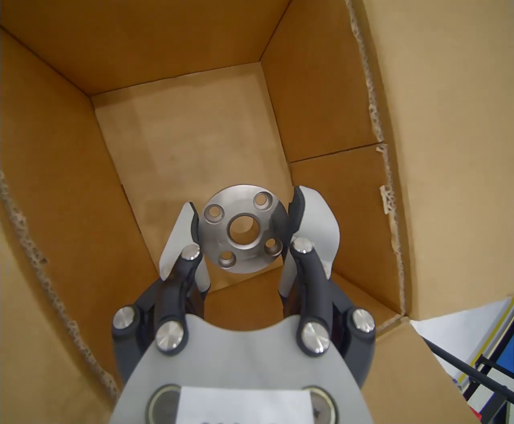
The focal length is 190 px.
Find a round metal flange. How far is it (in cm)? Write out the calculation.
Pixel: (234, 202)
Endpoints: (233, 272), (250, 185)
Size in the image = sqrt((250 - 233)**2 + (272 - 185)**2) = 89 px
Real size ~ 5.3 cm
Distance from the camera = focal length * real size / size in the image = 190 * 5.3 / 89 = 11.3 cm
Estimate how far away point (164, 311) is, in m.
0.067
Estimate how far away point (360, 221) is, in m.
0.174
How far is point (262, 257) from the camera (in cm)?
11.6
